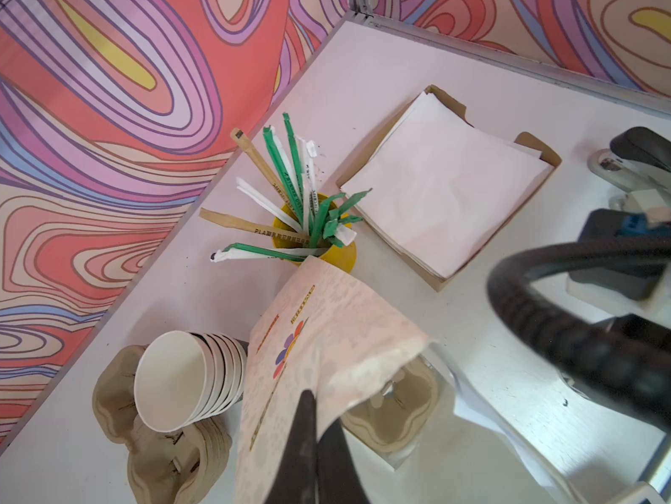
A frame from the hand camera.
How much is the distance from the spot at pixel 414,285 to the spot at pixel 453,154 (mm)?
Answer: 186 mm.
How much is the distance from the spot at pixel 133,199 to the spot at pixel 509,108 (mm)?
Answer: 656 mm.
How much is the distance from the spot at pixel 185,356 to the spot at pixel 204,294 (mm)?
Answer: 198 mm.
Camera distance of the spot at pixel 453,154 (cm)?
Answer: 42.5 cm.
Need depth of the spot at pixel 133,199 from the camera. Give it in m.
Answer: 0.494 m.
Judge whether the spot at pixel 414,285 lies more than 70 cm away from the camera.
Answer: Nope.
